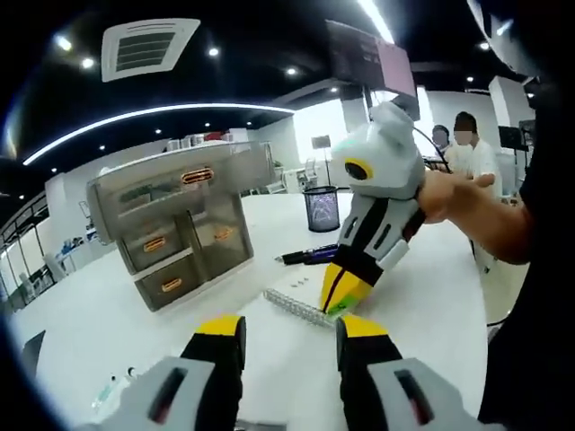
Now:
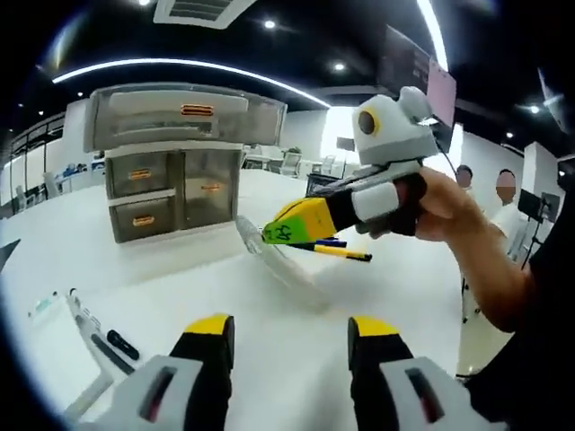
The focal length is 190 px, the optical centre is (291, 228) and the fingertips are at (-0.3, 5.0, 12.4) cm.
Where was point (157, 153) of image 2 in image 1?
[165, 220]
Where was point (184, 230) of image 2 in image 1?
[210, 281]
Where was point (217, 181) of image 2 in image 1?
[226, 227]
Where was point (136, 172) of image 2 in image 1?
[150, 243]
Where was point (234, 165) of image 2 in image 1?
[237, 208]
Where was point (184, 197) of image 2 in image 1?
[202, 252]
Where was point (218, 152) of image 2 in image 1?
[218, 199]
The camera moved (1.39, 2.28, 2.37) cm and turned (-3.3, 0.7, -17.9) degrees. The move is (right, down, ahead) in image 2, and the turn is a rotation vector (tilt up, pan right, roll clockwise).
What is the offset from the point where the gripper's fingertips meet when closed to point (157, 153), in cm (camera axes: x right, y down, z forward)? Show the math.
Same point in image 1: (165, 220)
Lens distortion: too large to triangulate
Depth ≈ 20.1 cm
Right of the camera ≈ -18.7 cm
Down from the camera ≈ -10.5 cm
Offset = (right, down, depth) - fingertips = (-18.7, -10.5, 20.1) - (-0.3, 5.0, 12.4) = (-18.4, -15.5, 7.7) cm
Between the fingers? no
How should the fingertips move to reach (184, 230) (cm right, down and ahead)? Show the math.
Same point in image 1: (210, 281)
Lens distortion: too large to triangulate
Depth ≈ 27.6 cm
Right of the camera ≈ -17.5 cm
Down from the camera ≈ 0.4 cm
Offset = (right, down, depth) - fingertips = (-17.5, 0.4, 27.6) - (-0.3, 5.0, 12.4) = (-17.2, -4.6, 15.2) cm
Between the fingers? no
